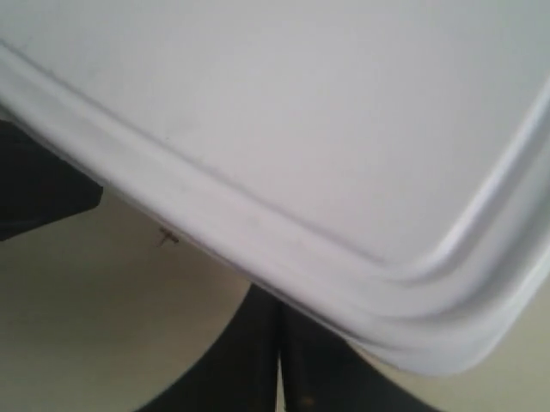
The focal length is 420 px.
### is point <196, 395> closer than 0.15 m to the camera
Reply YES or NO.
YES

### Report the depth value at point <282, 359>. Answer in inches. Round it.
4 in

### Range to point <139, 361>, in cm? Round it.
16 cm

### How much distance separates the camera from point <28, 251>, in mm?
182 mm

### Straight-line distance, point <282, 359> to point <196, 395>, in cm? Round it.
3 cm

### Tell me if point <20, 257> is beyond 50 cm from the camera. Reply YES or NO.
NO

